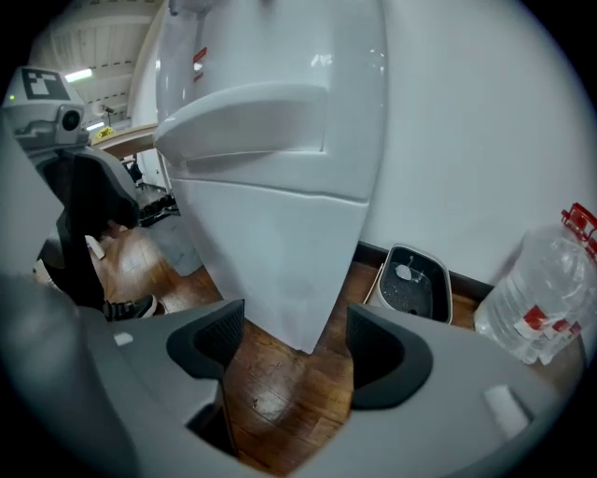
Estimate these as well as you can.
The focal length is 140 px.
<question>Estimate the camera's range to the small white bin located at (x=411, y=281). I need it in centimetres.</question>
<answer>That's 31.0 centimetres.</answer>
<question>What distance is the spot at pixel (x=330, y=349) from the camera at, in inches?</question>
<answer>Close to 11.7 inches.</answer>
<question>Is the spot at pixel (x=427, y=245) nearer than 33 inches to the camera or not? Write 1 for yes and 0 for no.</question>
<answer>1</answer>
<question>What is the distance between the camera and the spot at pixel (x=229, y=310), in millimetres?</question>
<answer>Maybe 68 millimetres.</answer>
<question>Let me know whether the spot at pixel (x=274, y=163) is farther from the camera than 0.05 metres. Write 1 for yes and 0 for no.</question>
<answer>1</answer>
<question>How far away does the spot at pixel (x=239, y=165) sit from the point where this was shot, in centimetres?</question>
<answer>Close to 10.0 centimetres.</answer>
